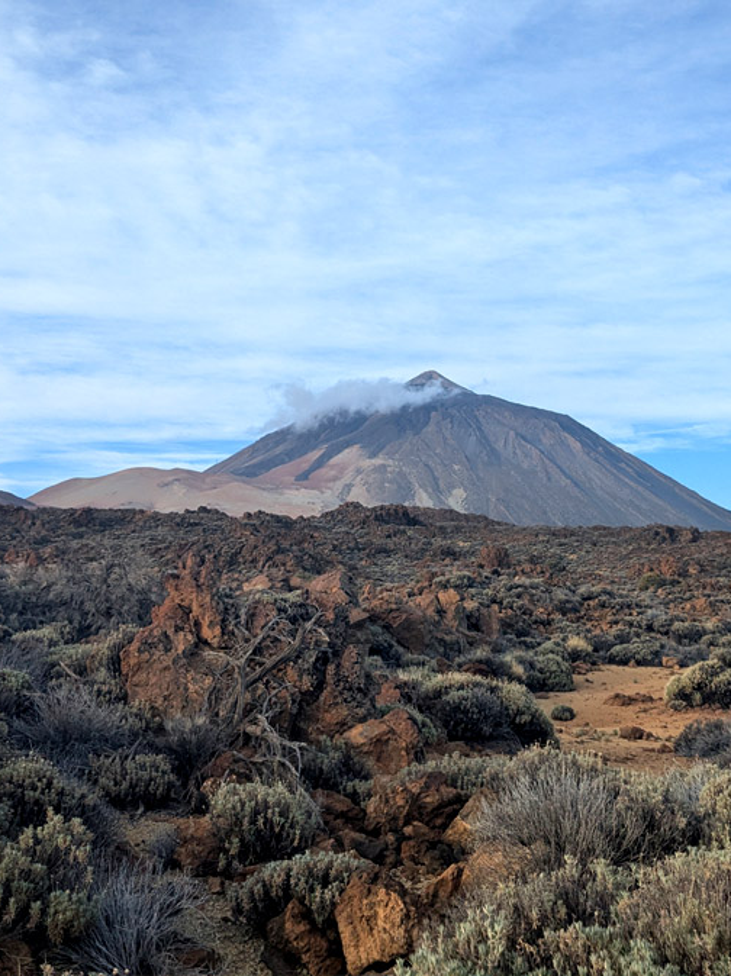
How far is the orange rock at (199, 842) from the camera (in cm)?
497.3
